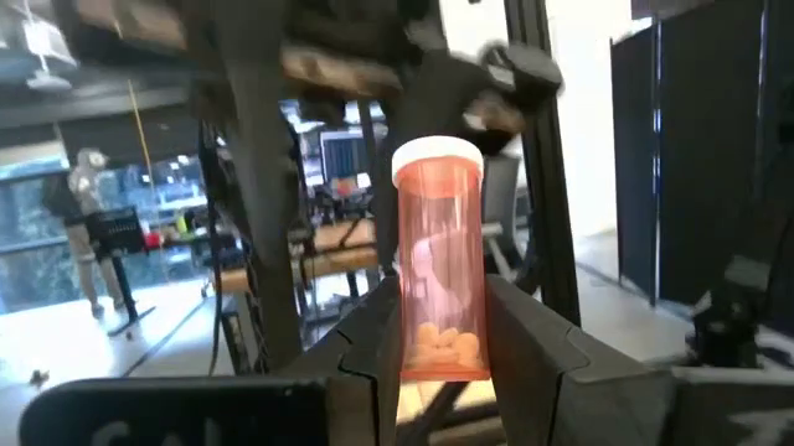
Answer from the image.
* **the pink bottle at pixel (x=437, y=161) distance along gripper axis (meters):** 0.009
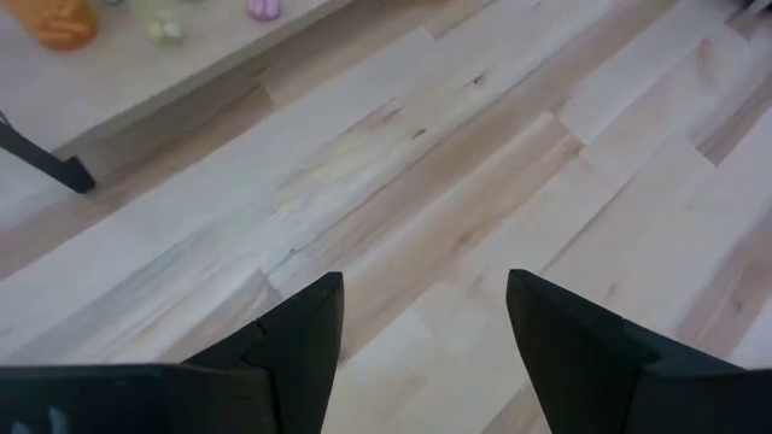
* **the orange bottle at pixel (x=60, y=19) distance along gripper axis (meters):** 0.169
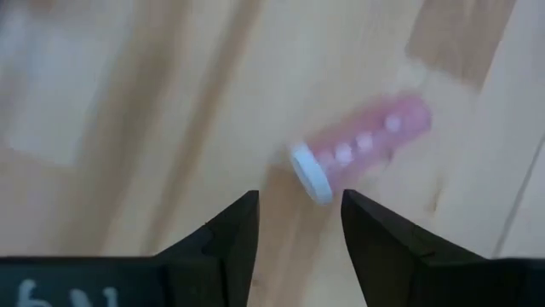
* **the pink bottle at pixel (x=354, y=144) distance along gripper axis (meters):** 0.036
